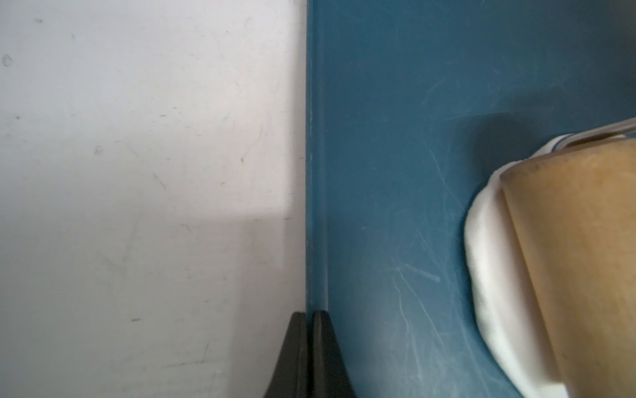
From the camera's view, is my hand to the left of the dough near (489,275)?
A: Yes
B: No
A
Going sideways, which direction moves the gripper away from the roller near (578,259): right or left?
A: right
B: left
B
